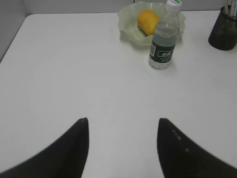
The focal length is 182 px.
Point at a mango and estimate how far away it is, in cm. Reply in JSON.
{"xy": [147, 21], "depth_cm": 55.5}
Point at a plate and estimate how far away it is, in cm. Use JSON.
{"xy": [127, 18], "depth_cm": 59.6}
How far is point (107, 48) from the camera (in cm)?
54.3
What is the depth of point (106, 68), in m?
0.485
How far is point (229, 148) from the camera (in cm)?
34.5
